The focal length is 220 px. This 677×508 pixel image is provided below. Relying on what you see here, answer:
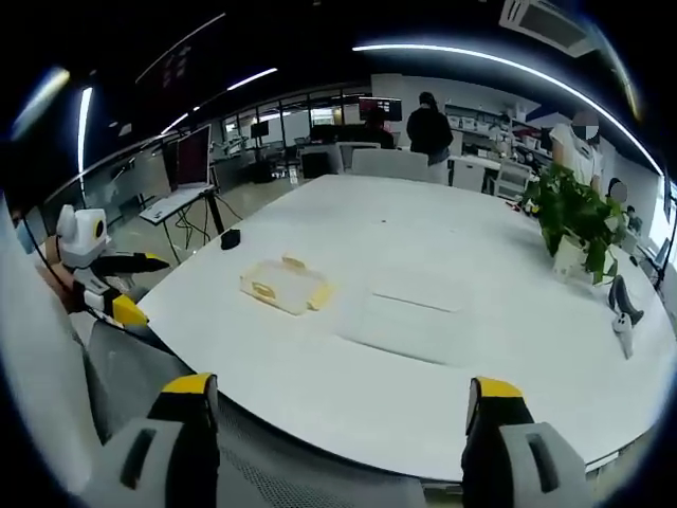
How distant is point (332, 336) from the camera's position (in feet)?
1.090

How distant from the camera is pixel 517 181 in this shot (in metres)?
1.919

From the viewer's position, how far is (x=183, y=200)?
2.077ft

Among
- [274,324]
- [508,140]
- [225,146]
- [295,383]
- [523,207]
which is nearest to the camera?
[295,383]

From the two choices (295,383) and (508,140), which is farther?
(508,140)

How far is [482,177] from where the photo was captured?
2.097 m

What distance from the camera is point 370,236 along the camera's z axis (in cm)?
58.0

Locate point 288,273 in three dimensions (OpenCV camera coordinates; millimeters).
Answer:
(-109, 10, 465)

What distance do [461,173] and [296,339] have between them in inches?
104.66

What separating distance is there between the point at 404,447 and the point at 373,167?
126.1 centimetres

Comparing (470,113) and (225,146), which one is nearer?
(470,113)

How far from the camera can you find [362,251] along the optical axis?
52.3 cm

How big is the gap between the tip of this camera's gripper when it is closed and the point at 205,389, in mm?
88

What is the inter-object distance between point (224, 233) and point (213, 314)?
1.073ft

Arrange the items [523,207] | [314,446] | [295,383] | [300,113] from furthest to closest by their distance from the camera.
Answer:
[300,113] > [523,207] > [295,383] > [314,446]

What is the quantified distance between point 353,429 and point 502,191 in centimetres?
292.9

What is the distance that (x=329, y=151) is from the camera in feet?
12.174

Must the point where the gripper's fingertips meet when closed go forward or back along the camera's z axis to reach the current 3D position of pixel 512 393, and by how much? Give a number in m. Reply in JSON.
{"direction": "back", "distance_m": 0.065}

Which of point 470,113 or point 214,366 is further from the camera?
point 470,113

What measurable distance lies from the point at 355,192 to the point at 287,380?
2.679ft

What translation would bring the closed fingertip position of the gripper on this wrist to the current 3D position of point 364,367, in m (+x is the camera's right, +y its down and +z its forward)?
(0.023, 0.080, 0.156)

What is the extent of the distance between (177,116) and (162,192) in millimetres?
2035

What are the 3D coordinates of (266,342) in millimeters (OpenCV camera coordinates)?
(-116, 116, 326)

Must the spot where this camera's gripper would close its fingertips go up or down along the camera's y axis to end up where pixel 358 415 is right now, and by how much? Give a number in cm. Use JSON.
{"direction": "down", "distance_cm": 12.2}

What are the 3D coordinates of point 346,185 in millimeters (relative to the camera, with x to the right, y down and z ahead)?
(33, -399, 1018)

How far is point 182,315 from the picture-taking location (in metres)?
0.373

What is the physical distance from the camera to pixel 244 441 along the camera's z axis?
207mm
